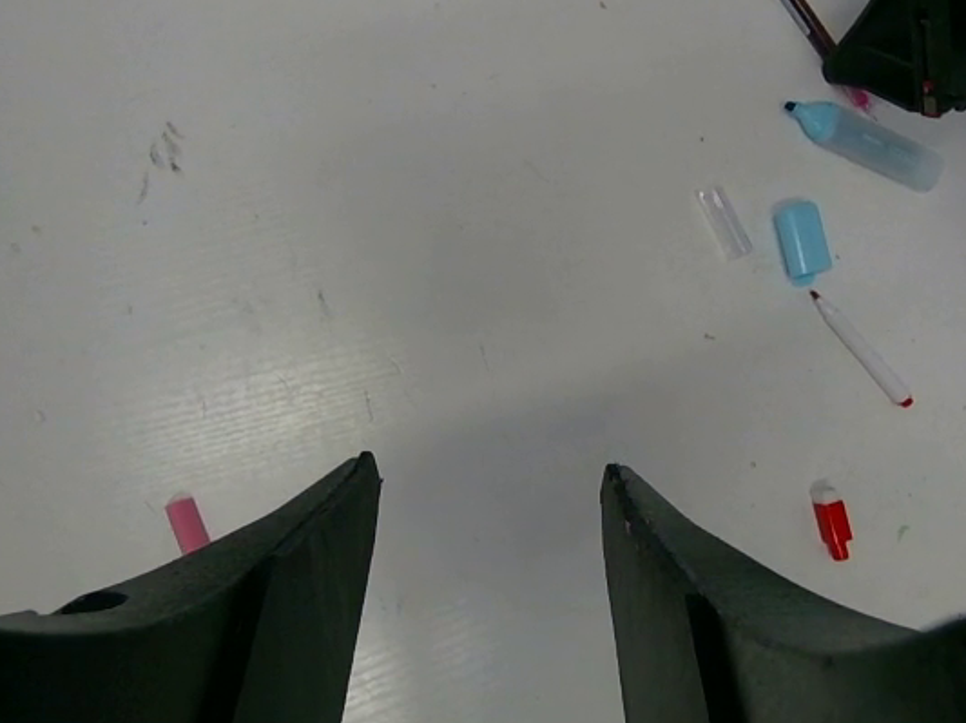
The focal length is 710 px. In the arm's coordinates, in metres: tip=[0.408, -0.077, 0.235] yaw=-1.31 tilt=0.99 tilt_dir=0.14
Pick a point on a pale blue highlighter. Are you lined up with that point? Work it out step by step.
Pale blue highlighter: at (843, 133)
Going straight down, the gripper lands at: (431, 465)
Offset right in the picture: about 0.230 m
Offset up in the picture: about 0.195 m
Picture right, in the arm's axes = (cos(yaw), sin(yaw)) = (cos(-1.31), sin(-1.31)) = (0.258, -0.966)
Picture up, in the arm's axes = (-sin(yaw), cos(yaw)) = (0.966, 0.258)
Move = offset right * picture right + offset up * picture up = 0.230 * (0.258, -0.966) + 0.195 * (0.966, 0.258) = (0.248, -0.172) m
Goal = tip + move = (0.408, -0.077) + (0.248, -0.172) = (0.656, -0.249) m
Length of the move = sqrt(0.248^2 + (-0.172)^2) = 0.302 m
Lined up (within 0.02 m)? 0.302 >= 0.02, so no
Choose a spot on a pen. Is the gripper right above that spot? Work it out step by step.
Pen: at (865, 352)
Going straight down, the gripper lands at: (431, 465)
Offset right in the picture: about 0.249 m
Offset up in the picture: about 0.069 m
Picture right, in the arm's axes = (cos(yaw), sin(yaw)) = (cos(-1.31), sin(-1.31)) = (0.258, -0.966)
Picture up, in the arm's axes = (-sin(yaw), cos(yaw)) = (0.966, 0.258)
Move = offset right * picture right + offset up * picture up = 0.249 * (0.258, -0.966) + 0.069 * (0.966, 0.258) = (0.131, -0.223) m
Goal = tip + move = (0.408, -0.077) + (0.131, -0.223) = (0.539, -0.300) m
Length of the move = sqrt(0.131^2 + (-0.223)^2) = 0.259 m
Lined up (within 0.02 m)? 0.259 >= 0.02, so no
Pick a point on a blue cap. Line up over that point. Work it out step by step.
Blue cap: at (803, 247)
Going straight down, the gripper lands at: (431, 465)
Offset right in the picture: about 0.200 m
Offset up in the picture: about 0.124 m
Picture right, in the arm's axes = (cos(yaw), sin(yaw)) = (cos(-1.31), sin(-1.31)) = (0.258, -0.966)
Picture up, in the arm's axes = (-sin(yaw), cos(yaw)) = (0.966, 0.258)
Move = offset right * picture right + offset up * picture up = 0.200 * (0.258, -0.966) + 0.124 * (0.966, 0.258) = (0.171, -0.161) m
Goal = tip + move = (0.408, -0.077) + (0.171, -0.161) = (0.579, -0.238) m
Length of the move = sqrt(0.171^2 + (-0.161)^2) = 0.235 m
Lined up before moving (within 0.02 m)? 0.235 >= 0.02, so no
